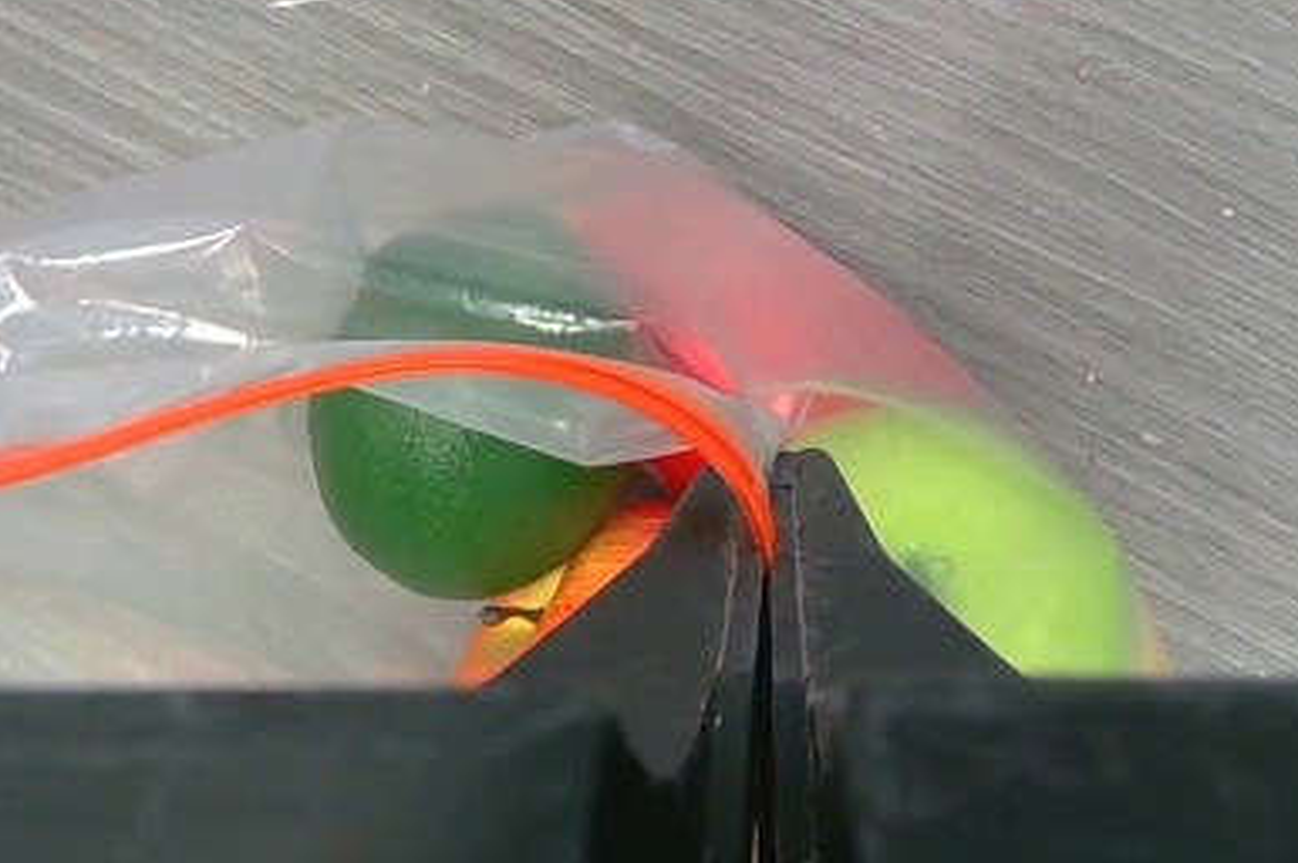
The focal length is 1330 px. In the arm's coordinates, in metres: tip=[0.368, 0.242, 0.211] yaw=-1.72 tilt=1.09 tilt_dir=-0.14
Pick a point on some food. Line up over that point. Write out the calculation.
Food: pixel (450, 510)
Spot straight below the gripper: (792, 548)
Error right in the picture ≈ -0.061 m
Error up in the picture ≈ 0.002 m
Picture right, in the arm's axes = (cos(yaw), sin(yaw)) = (cos(-1.72), sin(-1.72)) = (-0.149, -0.989)
Picture up, in the arm's axes = (-sin(yaw), cos(yaw)) = (0.989, -0.149)
Move = error right × picture right + error up × picture up = -0.061 × (-0.149, -0.989) + 0.002 × (0.989, -0.149) = (0.011, 0.060) m
Goal = tip + move = (0.368, 0.242) + (0.011, 0.060) = (0.379, 0.302) m
Length of the move = √(0.011² + 0.060²) = 0.061 m
Lined up already (within 0.02 m)? 0.061 ≥ 0.02, so no
